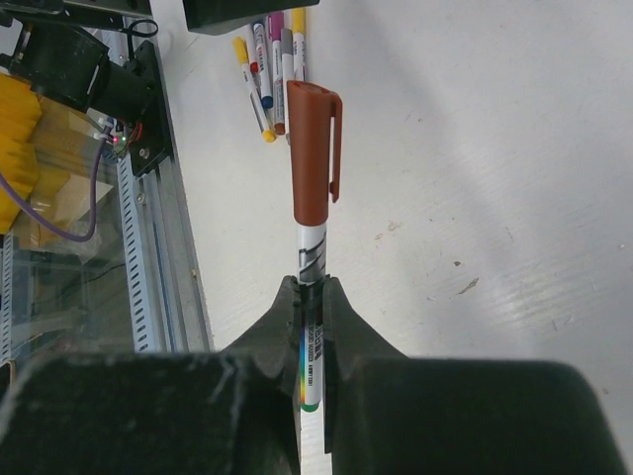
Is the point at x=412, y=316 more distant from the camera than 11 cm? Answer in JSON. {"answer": true}
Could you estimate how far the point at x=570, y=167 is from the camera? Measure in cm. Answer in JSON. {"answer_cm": 22.4}
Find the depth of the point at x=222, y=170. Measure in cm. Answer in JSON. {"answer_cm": 39.7}
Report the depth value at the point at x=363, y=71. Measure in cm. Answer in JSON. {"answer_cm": 32.0}
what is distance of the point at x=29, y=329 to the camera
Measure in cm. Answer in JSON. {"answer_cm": 61.5}
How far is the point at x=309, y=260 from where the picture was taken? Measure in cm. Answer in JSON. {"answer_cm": 12.6}
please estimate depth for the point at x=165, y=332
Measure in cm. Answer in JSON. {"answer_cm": 40.4}
